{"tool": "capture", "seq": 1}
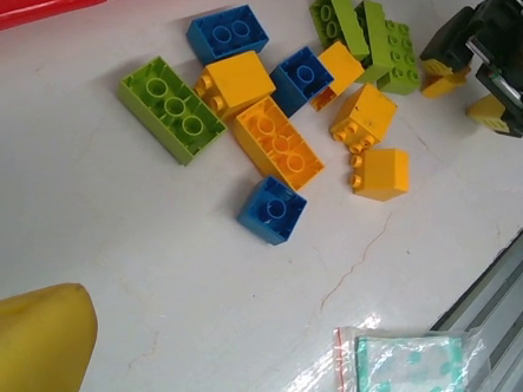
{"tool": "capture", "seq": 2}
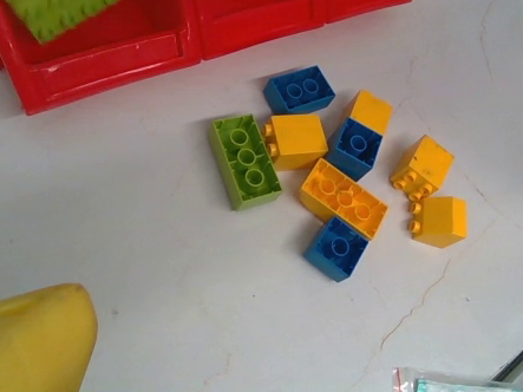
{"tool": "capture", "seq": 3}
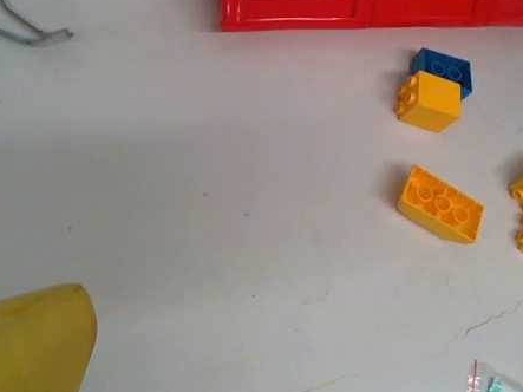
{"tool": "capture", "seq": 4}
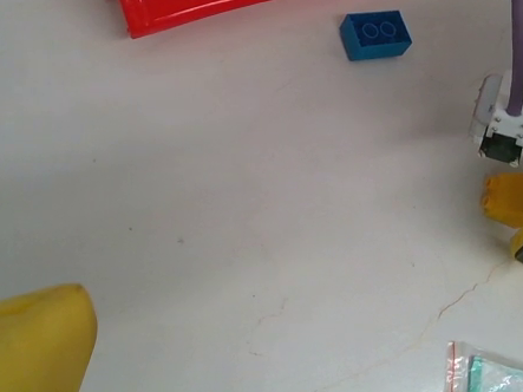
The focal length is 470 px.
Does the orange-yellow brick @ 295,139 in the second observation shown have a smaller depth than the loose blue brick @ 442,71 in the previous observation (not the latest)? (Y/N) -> Y
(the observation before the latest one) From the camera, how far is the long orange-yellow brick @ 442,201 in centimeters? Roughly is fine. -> 34
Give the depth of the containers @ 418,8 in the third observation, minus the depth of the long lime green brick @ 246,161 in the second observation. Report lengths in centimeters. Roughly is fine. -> 5
